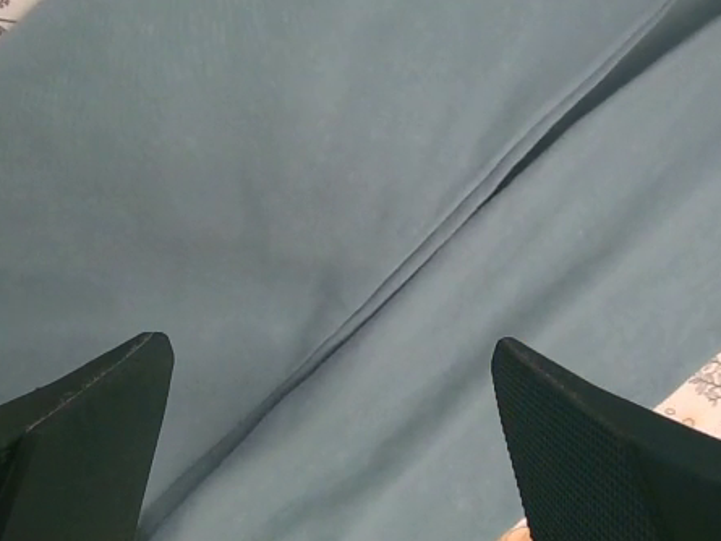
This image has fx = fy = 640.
Query: Estimate the true distance between the point at (691, 164) and the point at (473, 489).
Result: 5.8 in
Query: How far into the scene is the point at (707, 477), counting from the camera?
Result: 2.8 in
Query: Estimate how far from the lens the point at (89, 538) is.
Result: 4.0 in
Query: Is distance camera to the point at (682, 18) smaller than 5 in? True or false?
Result: false
Query: Is the point at (146, 73) or the point at (691, 164) the nearer one?
Result: the point at (146, 73)
Query: Find the depth of the point at (167, 174).
Result: 6.9 in
Query: What's the distance from my viewpoint to the point at (473, 489)?
Result: 10.1 in
